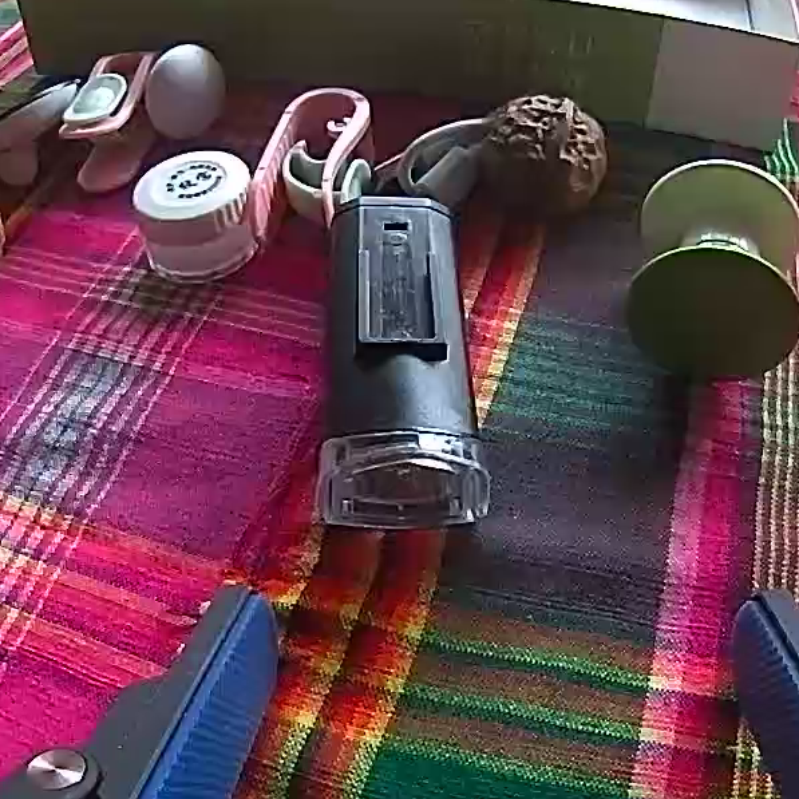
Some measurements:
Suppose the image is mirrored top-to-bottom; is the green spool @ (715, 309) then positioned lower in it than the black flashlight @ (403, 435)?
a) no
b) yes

b

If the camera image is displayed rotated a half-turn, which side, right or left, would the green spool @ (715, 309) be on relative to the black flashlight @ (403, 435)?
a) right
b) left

b

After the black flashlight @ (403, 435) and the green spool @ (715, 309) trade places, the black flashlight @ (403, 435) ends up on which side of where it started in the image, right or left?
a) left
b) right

b

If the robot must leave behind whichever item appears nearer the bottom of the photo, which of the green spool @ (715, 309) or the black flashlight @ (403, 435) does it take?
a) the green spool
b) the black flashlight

a

